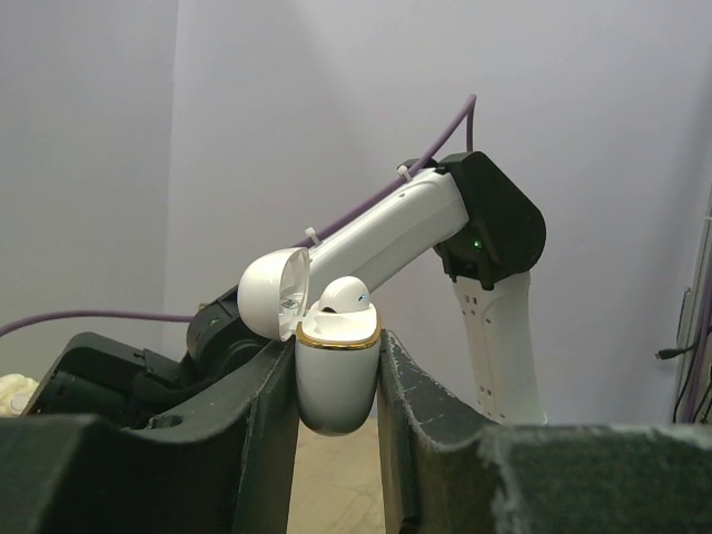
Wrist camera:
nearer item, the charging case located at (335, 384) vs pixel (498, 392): the charging case located at (335, 384)
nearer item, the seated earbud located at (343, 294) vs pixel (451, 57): the seated earbud located at (343, 294)
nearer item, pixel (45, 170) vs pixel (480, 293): pixel (480, 293)
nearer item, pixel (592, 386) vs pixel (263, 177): pixel (592, 386)
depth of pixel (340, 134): 831mm
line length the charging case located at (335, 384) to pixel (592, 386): 757mm
